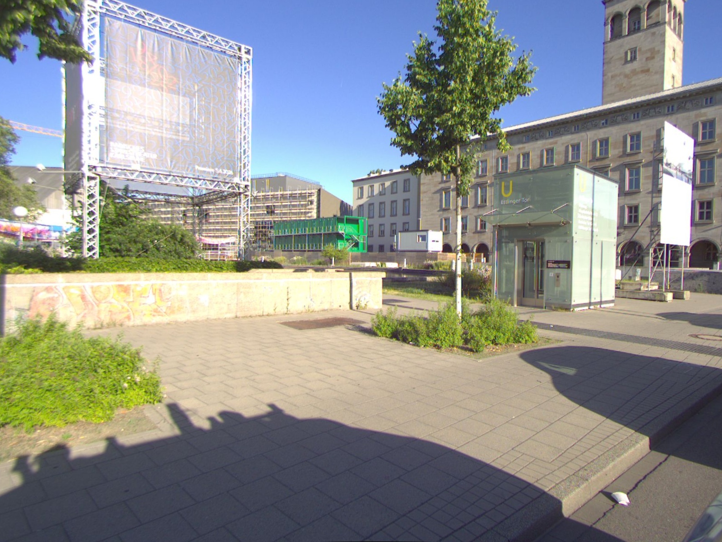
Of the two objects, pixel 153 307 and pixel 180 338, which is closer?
pixel 180 338

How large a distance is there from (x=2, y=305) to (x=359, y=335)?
5575mm

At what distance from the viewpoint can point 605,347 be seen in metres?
7.46

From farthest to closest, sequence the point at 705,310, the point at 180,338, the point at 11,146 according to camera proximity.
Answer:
the point at 11,146 > the point at 705,310 > the point at 180,338

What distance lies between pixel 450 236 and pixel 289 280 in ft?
214

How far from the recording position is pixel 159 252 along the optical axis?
14981 mm

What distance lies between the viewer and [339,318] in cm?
961

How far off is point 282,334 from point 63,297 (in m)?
3.64

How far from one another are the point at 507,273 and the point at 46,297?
487 inches

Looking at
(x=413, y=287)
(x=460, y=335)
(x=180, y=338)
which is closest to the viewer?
(x=180, y=338)

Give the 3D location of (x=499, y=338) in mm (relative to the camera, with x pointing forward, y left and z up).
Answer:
(7492, -2350, -1105)

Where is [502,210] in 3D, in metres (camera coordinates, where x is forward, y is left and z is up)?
(14.84, -4.77, 1.95)

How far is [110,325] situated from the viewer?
8.06 meters

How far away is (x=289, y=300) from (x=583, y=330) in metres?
6.37

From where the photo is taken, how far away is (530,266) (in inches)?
598

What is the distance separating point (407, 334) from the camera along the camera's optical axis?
755cm

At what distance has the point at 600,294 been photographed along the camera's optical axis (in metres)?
14.2

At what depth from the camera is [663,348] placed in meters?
7.35

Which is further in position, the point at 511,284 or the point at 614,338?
the point at 511,284

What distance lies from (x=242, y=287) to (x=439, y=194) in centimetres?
6824

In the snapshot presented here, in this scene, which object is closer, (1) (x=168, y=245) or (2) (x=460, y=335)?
(2) (x=460, y=335)

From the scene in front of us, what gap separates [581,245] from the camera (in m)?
13.2

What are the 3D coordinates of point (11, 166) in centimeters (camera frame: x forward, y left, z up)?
(6542, 4955, 1427)
